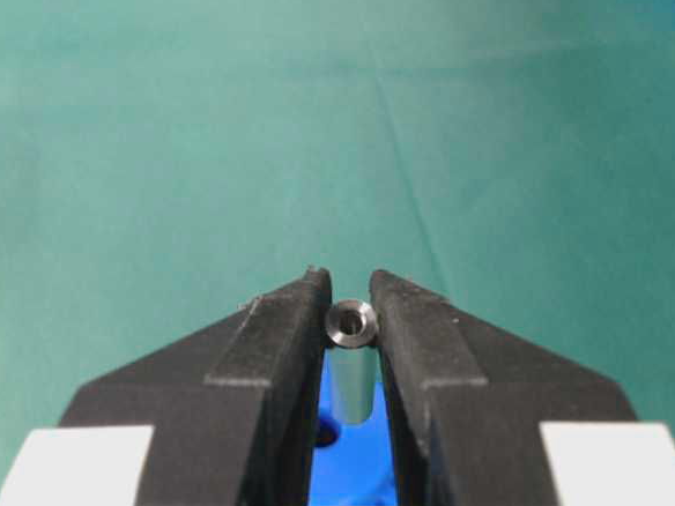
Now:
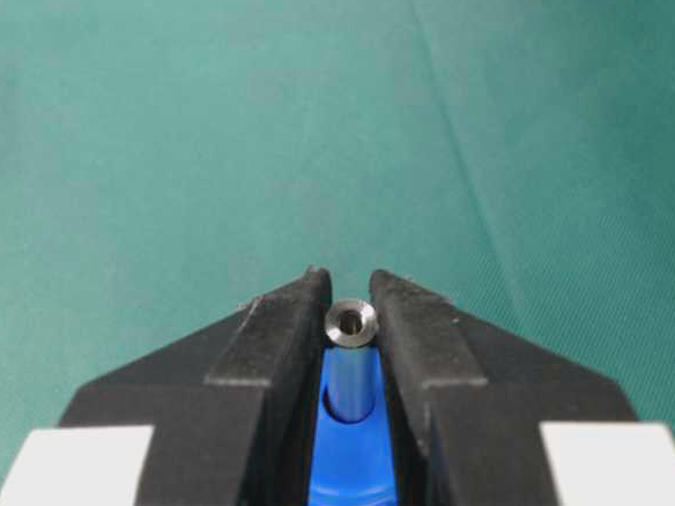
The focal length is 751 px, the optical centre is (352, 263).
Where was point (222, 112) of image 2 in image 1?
[215, 186]
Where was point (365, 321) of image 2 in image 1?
moved
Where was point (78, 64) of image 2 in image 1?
[90, 145]
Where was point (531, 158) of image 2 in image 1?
[482, 222]
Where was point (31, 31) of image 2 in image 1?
[50, 117]
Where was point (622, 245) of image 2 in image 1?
[560, 297]
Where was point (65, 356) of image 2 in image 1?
hidden
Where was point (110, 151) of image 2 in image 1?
[118, 221]
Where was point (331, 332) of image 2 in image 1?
moved
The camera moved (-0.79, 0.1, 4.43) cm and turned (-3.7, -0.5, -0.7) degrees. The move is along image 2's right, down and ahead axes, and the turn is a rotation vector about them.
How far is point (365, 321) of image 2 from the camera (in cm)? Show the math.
Same point in image 1: it moved, so can't triangulate
Depth by eye: about 13.4 cm
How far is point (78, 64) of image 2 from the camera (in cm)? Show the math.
Same point in image 1: (90, 145)
Lens distortion: small
Corrected for the turn = (90, 145) rotated by (3.7, 0.5, 0.7) degrees = (96, 92)
Shift in y = 92 - 64 = 28 px
Pixels from centre = 92 - 263 = -171 px
Depth = (focal length * move down - pixels from centre * move ahead) / shift = (751 * 0.1 - (-171) * 4.43) / 28 = (75.1 - (-757.53)) / 28 = 832.63 / 28 = 29.7 cm
